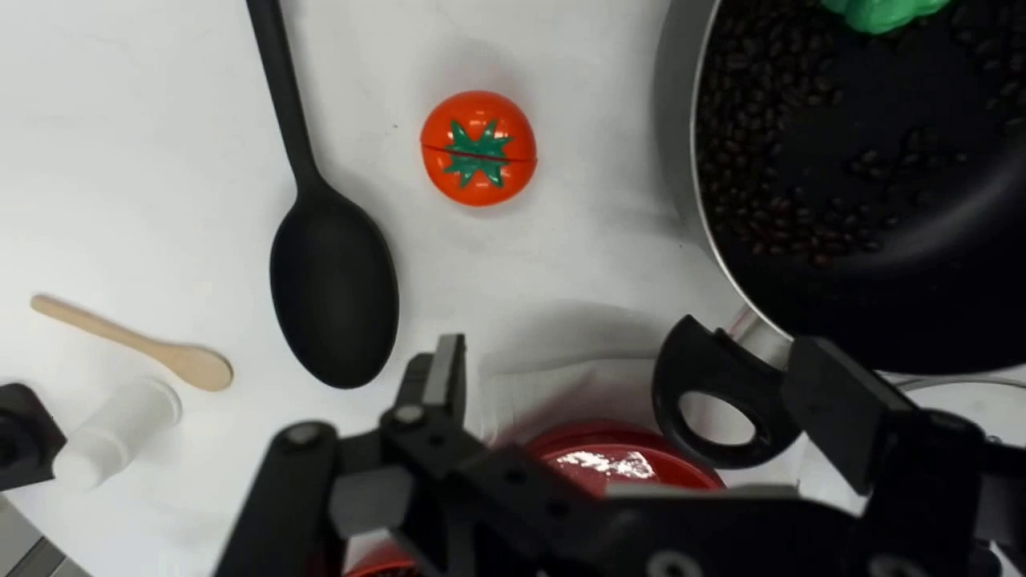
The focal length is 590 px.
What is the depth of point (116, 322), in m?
0.384
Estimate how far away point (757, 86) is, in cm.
30.9
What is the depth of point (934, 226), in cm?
33.5
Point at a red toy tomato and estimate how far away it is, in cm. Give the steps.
Pixel: (475, 135)
Opposite edges: (466, 92), (491, 204)
Size in the image = √((491 - 466)² + (204 - 92)²) = 115 px
Physical size ≈ 5.5 cm
Distance = focal length · physical size / size in the image = 590 · 5.5 / 115 = 28.2 cm
